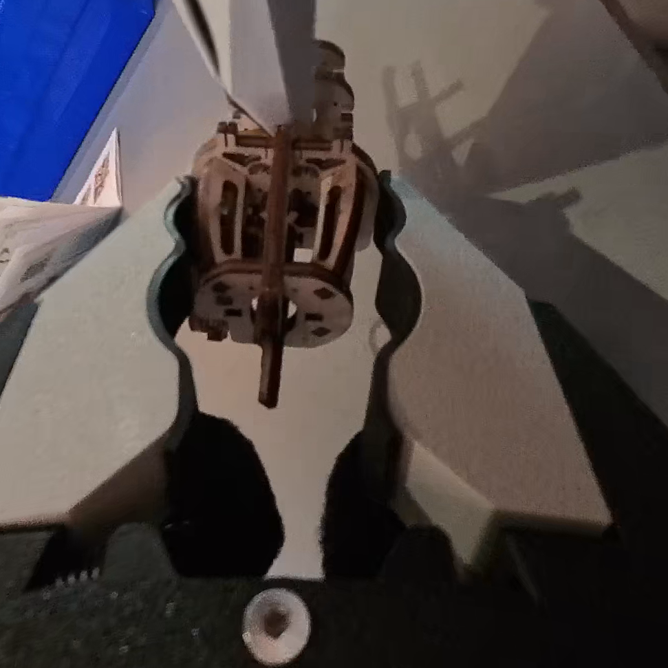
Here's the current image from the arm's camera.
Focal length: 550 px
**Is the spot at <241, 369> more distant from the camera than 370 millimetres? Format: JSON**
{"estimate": false}

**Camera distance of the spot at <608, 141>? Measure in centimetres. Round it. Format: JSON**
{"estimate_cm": 13}

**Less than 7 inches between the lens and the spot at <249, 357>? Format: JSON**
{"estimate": false}

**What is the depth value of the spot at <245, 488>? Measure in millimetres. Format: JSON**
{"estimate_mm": 209}

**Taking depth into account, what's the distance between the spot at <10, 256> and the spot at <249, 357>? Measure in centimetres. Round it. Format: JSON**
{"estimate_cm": 21}

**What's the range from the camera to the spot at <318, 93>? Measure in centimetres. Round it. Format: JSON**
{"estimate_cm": 14}

